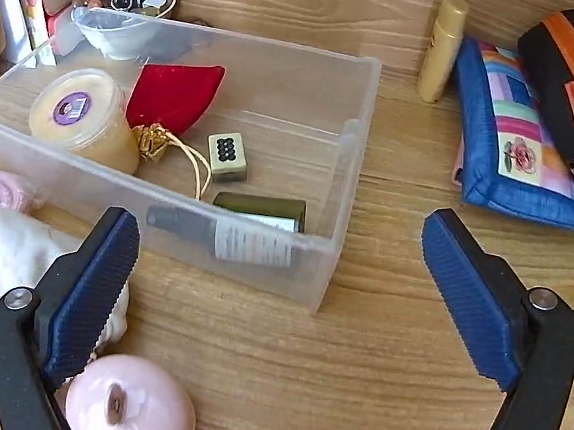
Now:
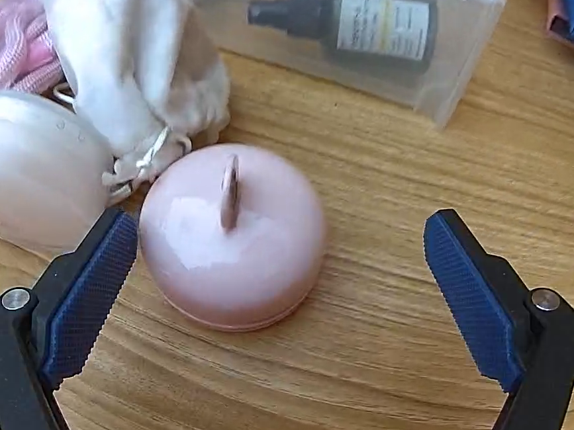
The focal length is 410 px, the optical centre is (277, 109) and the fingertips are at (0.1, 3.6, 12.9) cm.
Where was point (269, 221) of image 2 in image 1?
[143, 419]
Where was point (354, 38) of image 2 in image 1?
[228, 253]
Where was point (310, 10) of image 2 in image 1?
[195, 221]
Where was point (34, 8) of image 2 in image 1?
out of view
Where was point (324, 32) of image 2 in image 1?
[207, 241]
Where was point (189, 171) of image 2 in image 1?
[89, 380]
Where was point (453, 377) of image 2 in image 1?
out of view
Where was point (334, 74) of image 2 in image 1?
[222, 269]
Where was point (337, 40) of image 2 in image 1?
[215, 253]
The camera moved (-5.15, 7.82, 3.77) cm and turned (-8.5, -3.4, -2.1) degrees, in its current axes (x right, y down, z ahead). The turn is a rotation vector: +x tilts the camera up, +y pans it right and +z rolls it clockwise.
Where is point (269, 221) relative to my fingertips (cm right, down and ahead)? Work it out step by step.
Match in image 1: (143, 419)
Lens distortion: too large to triangulate
Estimated depth ≈ 11.6 cm
Right of the camera = (x - centre x) * depth / focal length = (269 - 277) * 11.6 / 410 = -0.2 cm
Down from the camera = (y - centre y) * depth / focal length = (221 - 109) * 11.6 / 410 = 3.2 cm
Offset = (right, down, depth) - fingertips = (-0.2, 3.2, 11.6) - (0.1, 3.6, 12.9) = (-0.3, -0.4, -1.3) cm
Between the fingers? yes
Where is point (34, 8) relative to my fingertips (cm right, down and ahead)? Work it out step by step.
Match in image 1: out of view, so can't triangulate
Estimated depth ≈ 20.6 cm
Right of the camera ≈ -14.3 cm
Down from the camera ≈ -6.0 cm
Offset = (right, down, depth) - fingertips = (-14.3, -6.0, 20.6) - (0.1, 3.6, 12.9) = (-14.4, -9.6, 7.7) cm
Between the fingers? no
